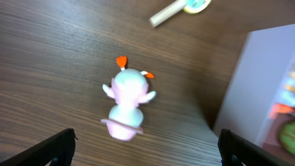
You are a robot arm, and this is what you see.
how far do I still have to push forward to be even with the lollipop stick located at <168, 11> I'd say 17.4 centimetres.
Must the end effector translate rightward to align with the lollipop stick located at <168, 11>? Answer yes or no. Yes
